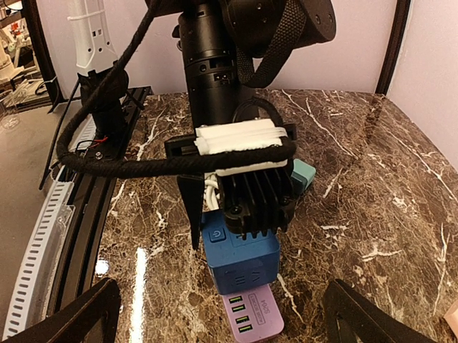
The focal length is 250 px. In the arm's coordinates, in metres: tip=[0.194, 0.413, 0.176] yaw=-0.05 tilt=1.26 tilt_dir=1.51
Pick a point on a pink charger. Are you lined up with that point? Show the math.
Pink charger: at (253, 312)
Going straight down, the gripper lands at: (223, 342)
Offset right in the image ≈ 0.029 m
Offset up in the image ≈ 0.025 m
Image right, in the arm's axes = (cos(yaw), sin(yaw)) = (cos(-0.05), sin(-0.05)) = (0.999, -0.050)
Image up, in the arm's axes = (-sin(yaw), cos(yaw)) = (0.050, 0.999)
Move = offset right × image right + offset up × image up = 0.029 × (0.999, -0.050) + 0.025 × (0.050, 0.999) = (0.030, 0.024) m
Target = tip + move = (0.194, 0.413) + (0.030, 0.024) = (0.224, 0.437) m
Distance to move = √(0.030² + 0.024²) = 0.038 m
Lined up (within 0.02 m)? 0.038 ≥ 0.02, so no
